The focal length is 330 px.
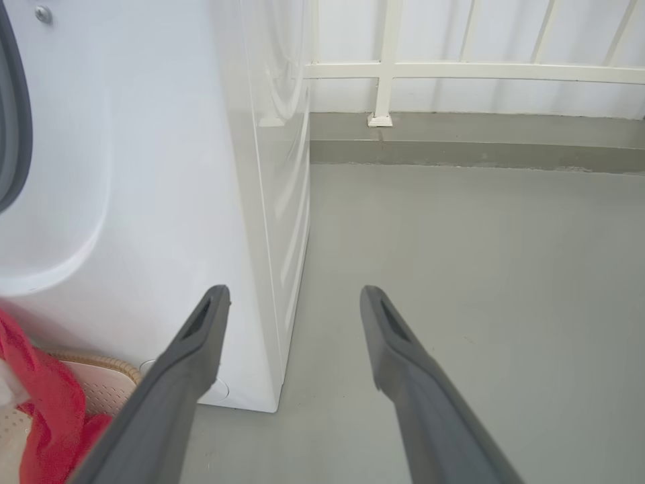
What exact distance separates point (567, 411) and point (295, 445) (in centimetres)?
37.5

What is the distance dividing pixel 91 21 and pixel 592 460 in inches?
25.34

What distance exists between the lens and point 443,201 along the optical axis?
0.893 metres

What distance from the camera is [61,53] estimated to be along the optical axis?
17.8cm

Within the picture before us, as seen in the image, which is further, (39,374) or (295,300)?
(295,300)

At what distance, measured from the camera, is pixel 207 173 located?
0.201 metres

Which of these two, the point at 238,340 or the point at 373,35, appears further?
the point at 373,35

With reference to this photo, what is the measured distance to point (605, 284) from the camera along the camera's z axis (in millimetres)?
662

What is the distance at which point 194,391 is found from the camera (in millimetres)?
73

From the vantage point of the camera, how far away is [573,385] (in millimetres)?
493

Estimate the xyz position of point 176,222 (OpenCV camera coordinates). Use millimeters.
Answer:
(-105, -14, 225)

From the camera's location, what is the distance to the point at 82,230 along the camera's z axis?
253mm

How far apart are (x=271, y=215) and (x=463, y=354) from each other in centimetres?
40.4

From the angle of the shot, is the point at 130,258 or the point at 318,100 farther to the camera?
the point at 318,100

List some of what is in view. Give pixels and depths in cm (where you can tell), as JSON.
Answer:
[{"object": "grey ring", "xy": [11, 134]}, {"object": "white railing", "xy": [458, 71], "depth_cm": 103.4}]

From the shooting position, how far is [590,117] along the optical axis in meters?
1.183

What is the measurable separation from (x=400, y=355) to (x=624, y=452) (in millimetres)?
550

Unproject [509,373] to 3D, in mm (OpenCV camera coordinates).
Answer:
(277, 196, 505)
